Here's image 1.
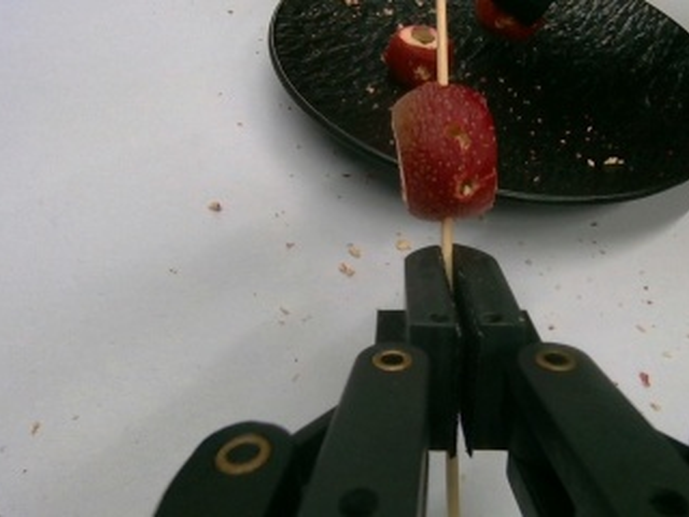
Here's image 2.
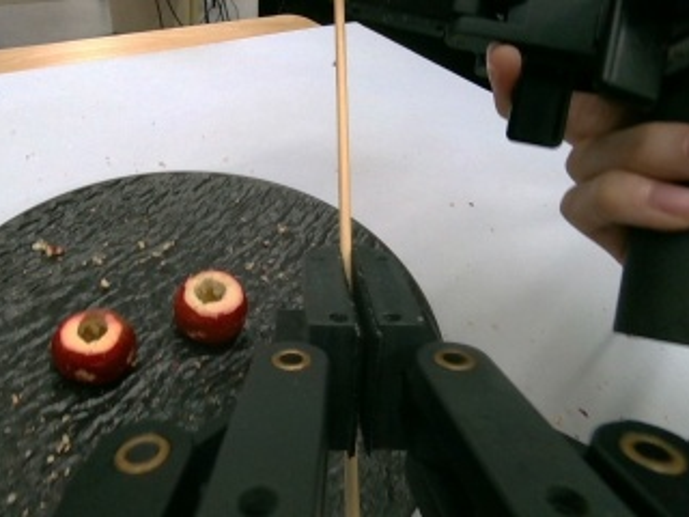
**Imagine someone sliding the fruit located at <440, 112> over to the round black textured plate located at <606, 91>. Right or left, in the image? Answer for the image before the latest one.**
right

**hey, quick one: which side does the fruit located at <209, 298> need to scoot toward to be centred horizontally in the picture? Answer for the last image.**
right

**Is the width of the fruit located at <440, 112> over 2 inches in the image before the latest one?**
nope

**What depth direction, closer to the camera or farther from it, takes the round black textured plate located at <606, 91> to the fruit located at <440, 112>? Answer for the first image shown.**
closer

